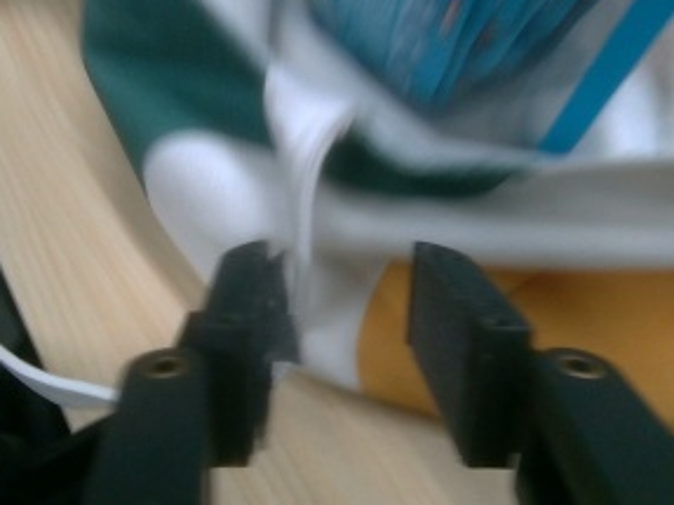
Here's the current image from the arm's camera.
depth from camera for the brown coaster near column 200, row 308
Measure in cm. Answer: I can't see the brown coaster here.
Locate a white strap and estimate the distance from the camera (cm). Answer: column 306, row 200, 12.8 centimetres
